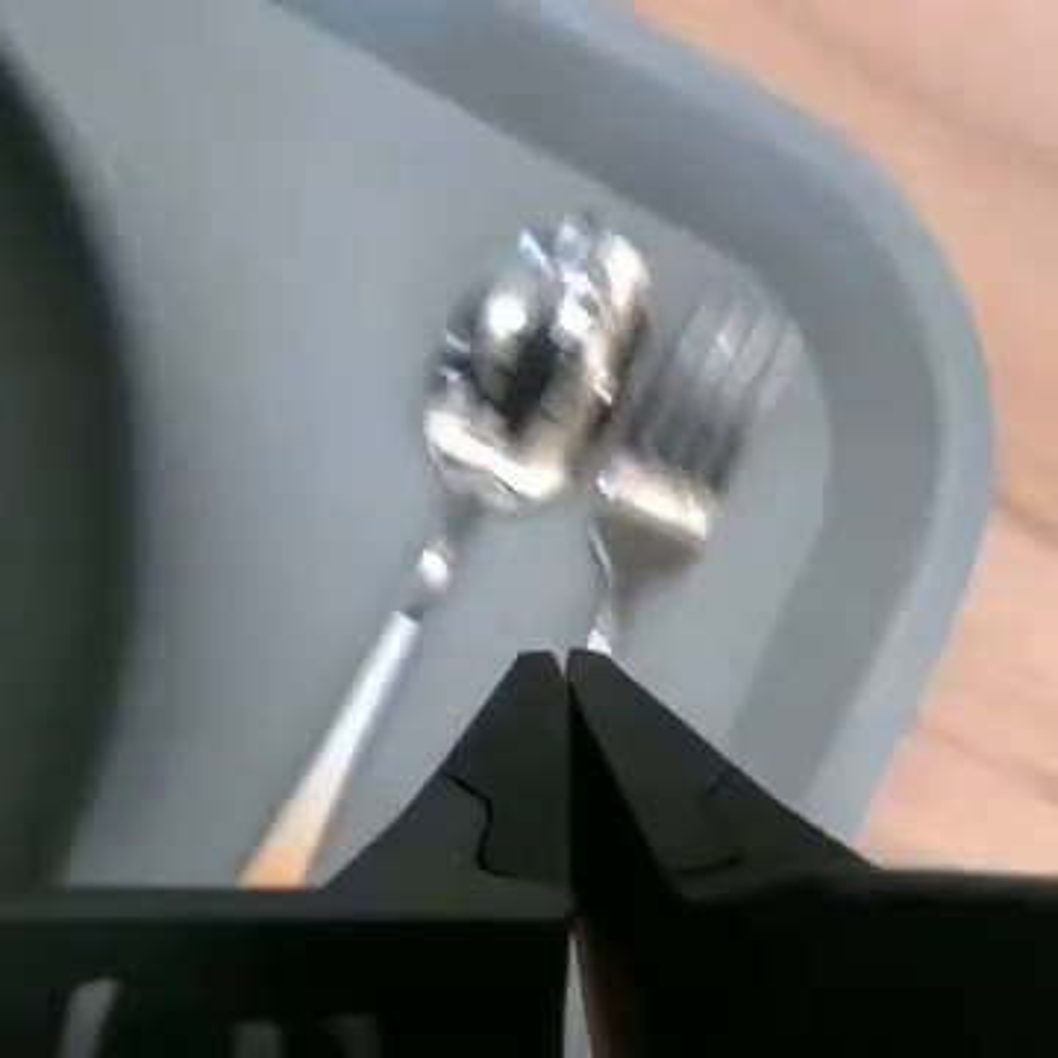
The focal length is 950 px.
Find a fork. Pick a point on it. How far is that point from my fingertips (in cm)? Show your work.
Where the fingertips would meet: at (545, 699), depth ≈ 10.9 cm
Fork: at (712, 383), depth ≈ 17.4 cm
Ahead = object depth − fingertip depth = 17.4 − 10.9 = 6.5 cm
Right of the fingertips ≈ 3.7 cm
Down from the fingertips ≈ -4.7 cm
Distance = √(ahead² + right² + down²) = √(6.5² + 3.7² + (-4.7)²) = 8.8 cm
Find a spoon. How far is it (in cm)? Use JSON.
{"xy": [542, 339], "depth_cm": 17.3}
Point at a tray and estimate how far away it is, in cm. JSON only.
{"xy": [318, 145], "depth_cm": 17.6}
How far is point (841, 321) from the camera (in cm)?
17.5
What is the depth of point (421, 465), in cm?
16.8
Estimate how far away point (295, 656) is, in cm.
16.1
